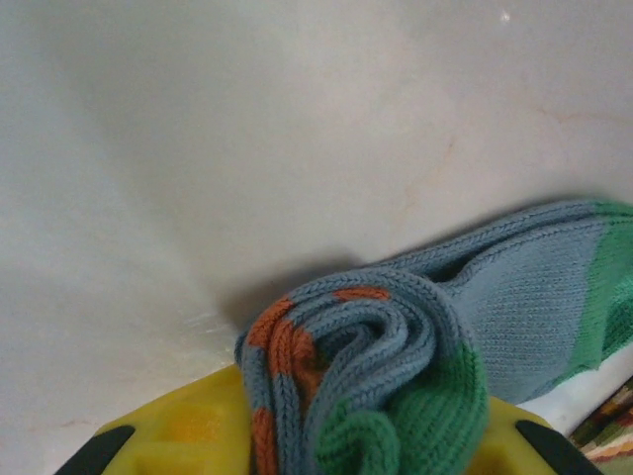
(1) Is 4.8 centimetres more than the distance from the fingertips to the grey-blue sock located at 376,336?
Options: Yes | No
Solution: Yes
